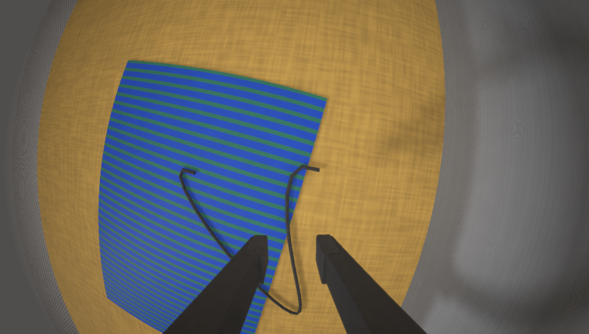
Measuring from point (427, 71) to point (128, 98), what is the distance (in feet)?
1.24

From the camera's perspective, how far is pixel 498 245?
11.77 inches

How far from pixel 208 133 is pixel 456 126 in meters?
0.68

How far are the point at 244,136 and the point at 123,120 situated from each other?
173 mm

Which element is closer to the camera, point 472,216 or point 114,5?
point 114,5

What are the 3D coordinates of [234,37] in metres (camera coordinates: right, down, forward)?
(-0.069, -0.148, 0.205)

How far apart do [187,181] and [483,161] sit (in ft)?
2.07

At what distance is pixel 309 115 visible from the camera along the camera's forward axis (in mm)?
208

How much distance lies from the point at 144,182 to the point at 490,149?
69.5 centimetres

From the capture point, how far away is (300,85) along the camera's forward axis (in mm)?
209

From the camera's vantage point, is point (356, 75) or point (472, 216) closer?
point (356, 75)

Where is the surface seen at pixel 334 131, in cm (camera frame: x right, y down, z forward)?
(4.0, -3.6, 21.1)

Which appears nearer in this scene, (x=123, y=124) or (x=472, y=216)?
(x=123, y=124)

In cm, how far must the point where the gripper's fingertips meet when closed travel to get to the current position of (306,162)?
9.6

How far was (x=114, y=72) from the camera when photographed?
0.681 feet

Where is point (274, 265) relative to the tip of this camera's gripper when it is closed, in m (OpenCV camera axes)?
(-0.021, 0.053, 0.080)

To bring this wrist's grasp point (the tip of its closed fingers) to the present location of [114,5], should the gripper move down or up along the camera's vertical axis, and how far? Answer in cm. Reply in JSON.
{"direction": "up", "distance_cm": 34.0}

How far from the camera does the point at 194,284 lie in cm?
22.1

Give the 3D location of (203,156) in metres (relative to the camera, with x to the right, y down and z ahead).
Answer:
(-0.096, -0.011, 0.212)

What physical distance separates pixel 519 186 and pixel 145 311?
0.74 meters

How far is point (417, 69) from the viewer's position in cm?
20.6

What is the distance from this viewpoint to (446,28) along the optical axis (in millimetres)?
523

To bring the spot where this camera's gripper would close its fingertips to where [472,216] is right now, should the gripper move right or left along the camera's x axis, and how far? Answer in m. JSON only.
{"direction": "right", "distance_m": 0.468}

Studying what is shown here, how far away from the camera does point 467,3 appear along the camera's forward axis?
37.8cm

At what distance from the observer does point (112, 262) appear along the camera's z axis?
0.22 metres
